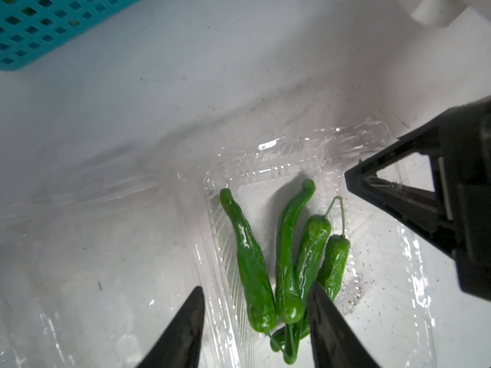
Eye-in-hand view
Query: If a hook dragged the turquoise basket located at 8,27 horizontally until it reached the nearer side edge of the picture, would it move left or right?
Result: Left
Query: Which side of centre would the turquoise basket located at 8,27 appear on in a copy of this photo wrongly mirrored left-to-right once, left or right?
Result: Right
